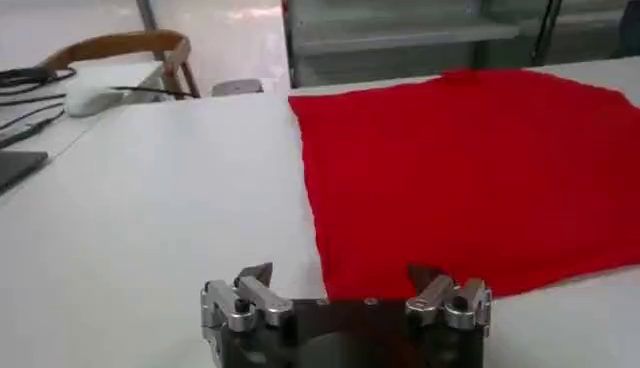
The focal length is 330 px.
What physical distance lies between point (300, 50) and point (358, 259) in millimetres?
1133

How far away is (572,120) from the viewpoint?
45.8cm

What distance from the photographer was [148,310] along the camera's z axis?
9.71 inches

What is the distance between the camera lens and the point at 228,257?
287 mm

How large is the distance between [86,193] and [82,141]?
0.170 metres

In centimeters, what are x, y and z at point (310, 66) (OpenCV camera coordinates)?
(-5.2, -59.9, 162.5)

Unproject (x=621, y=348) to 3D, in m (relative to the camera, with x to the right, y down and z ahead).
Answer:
(0.186, 0.099, 0.204)

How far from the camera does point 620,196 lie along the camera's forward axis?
321mm

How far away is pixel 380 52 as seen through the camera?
1.612 meters

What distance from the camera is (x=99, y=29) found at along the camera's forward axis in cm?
167.2

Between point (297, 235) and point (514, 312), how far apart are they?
17.9cm

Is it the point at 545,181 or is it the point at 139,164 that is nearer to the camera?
the point at 545,181

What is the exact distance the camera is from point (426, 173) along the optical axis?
37.3 centimetres

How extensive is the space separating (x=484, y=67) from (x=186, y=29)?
1.522m

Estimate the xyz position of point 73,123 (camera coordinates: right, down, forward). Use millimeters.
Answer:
(-431, -113, 570)

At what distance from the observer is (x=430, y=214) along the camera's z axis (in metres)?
0.316

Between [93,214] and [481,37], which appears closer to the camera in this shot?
[93,214]

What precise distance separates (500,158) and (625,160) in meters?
0.133

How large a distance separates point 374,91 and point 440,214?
345 millimetres

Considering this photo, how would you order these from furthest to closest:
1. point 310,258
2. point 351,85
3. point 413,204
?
point 351,85, point 413,204, point 310,258

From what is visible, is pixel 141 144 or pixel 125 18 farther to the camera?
pixel 125 18

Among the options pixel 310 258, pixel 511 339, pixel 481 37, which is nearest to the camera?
pixel 511 339

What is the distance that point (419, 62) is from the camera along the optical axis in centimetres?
165.6
